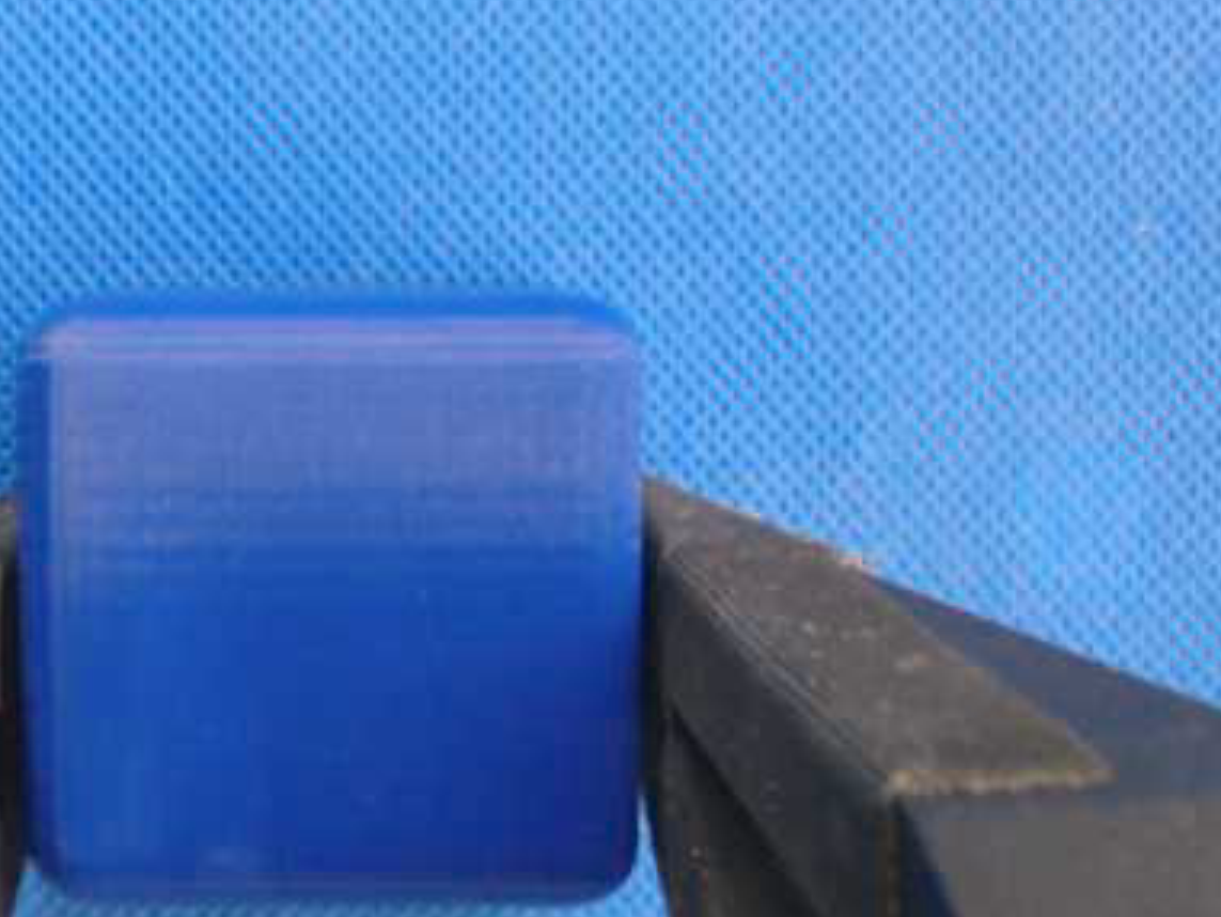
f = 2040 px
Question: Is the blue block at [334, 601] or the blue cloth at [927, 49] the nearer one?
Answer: The blue block.

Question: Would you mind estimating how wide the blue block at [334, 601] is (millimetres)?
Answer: 42 millimetres.

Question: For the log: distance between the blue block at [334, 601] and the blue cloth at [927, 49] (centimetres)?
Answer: 7 centimetres.

